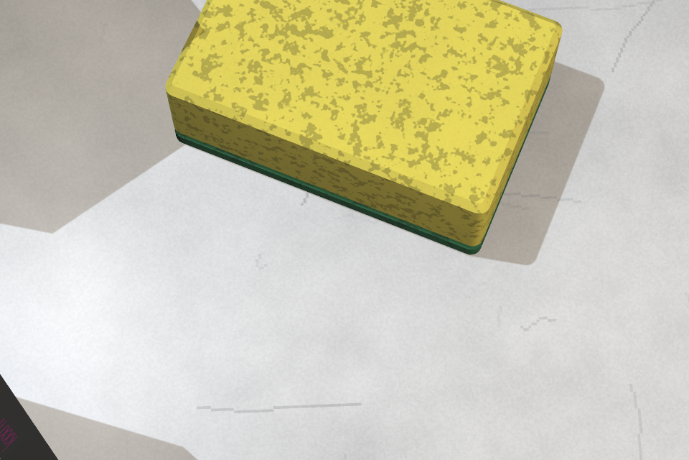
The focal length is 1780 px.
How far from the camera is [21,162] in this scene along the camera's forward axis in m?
0.499

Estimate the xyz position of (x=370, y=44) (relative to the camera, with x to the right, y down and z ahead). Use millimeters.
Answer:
(7, -49, 473)

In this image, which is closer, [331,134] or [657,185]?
[331,134]

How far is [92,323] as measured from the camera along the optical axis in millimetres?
483

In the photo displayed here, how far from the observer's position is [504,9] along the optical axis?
0.476 metres

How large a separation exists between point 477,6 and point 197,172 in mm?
91

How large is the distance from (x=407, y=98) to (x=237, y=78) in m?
0.045

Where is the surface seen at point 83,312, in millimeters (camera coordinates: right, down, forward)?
(-71, 22, 484)

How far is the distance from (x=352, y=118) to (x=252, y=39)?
0.035 metres

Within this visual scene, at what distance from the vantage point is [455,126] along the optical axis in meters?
0.465

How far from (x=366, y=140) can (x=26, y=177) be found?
101 mm

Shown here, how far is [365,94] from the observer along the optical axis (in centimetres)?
46.8

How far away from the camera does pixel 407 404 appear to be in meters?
0.475

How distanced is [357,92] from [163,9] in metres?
0.078

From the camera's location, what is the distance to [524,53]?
0.472 metres

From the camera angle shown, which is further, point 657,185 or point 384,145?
point 657,185

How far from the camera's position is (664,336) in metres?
0.482

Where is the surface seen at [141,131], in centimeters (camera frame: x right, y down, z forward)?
(-5.7, -2.8, 50.2)

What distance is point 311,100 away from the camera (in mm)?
467
